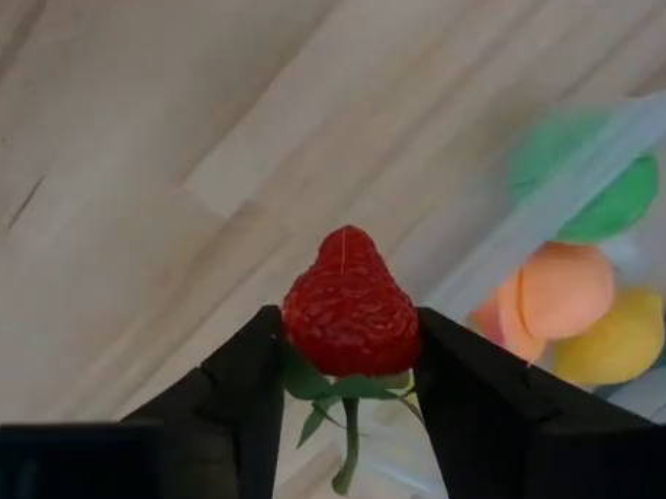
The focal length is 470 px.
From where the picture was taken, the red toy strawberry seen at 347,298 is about 89 mm away.
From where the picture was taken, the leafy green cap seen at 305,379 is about 90 mm away.
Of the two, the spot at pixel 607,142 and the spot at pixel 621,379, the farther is the spot at pixel 621,379.
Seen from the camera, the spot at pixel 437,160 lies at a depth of 197 mm.
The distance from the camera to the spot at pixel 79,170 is 161 mm.
